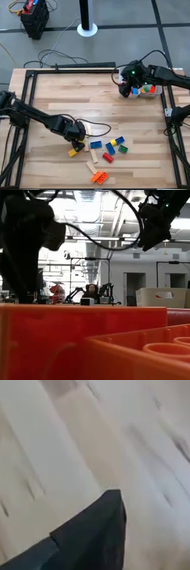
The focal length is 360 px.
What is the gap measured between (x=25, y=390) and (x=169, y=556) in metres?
0.207

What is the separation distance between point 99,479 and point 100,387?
3.60 inches

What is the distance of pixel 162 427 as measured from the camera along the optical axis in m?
0.328

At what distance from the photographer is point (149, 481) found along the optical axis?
31.8 cm

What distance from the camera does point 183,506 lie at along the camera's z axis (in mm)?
307

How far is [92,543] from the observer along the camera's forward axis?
3.04 inches

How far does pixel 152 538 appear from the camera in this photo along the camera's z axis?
306mm

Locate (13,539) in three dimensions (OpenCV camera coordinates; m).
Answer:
(-0.066, 0.054, 0.328)

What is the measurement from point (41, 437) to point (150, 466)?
10.5 cm

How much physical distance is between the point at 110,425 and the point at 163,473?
0.224 feet

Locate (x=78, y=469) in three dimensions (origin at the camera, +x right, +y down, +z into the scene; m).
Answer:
(-0.013, -0.006, 0.333)

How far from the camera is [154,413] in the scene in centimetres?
33.2

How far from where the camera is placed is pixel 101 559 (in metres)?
0.085

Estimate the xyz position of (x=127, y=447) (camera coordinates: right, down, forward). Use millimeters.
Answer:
(30, -26, 329)

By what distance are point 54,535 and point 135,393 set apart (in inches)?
11.01

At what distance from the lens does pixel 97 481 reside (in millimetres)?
327

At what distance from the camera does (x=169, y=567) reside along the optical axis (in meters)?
0.298

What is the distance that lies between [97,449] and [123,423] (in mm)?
34
